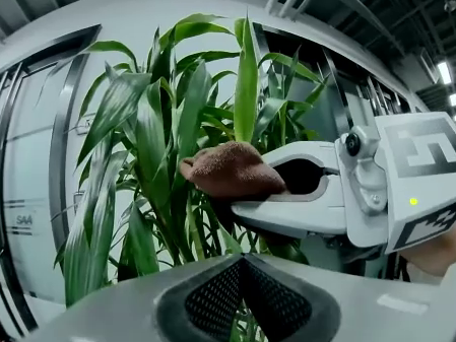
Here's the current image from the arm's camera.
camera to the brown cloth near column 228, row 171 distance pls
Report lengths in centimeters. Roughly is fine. About 11 cm.
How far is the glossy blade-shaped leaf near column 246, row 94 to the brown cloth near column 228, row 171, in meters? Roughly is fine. About 0.11 m.
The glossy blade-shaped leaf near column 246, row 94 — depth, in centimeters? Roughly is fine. About 17 cm.
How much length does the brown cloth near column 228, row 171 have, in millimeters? About 65 mm.
